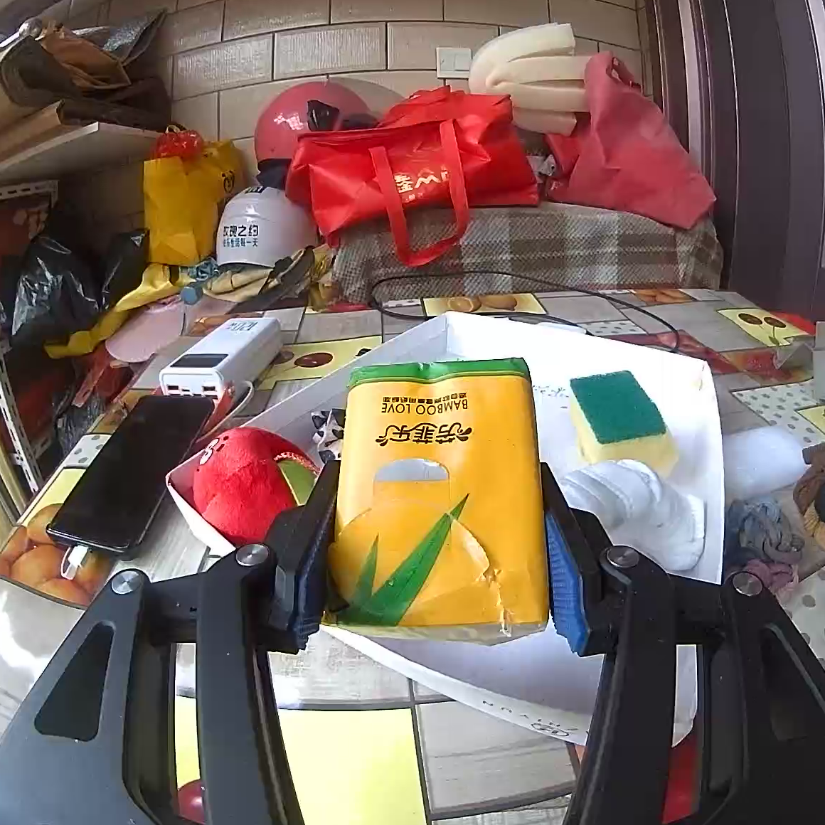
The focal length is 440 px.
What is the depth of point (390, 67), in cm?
83.7
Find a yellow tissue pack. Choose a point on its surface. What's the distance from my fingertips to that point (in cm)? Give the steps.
Where the fingertips would meet: pixel (433, 483), depth ≈ 13.1 cm
Yellow tissue pack: pixel (441, 494), depth ≈ 9.2 cm
Forward = object depth - fingertip depth = 9.2 - 13.1 = -3.9 cm
Right of the fingertips ≈ 0.2 cm
Down from the fingertips ≈ -0.8 cm
Total distance = √(forward² + right² + down²) = √((-3.9)² + 0.2² + (-0.8)²) = 4.0 cm
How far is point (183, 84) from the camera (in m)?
0.77
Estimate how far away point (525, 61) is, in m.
0.64
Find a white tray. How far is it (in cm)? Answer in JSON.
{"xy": [711, 473], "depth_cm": 20.0}
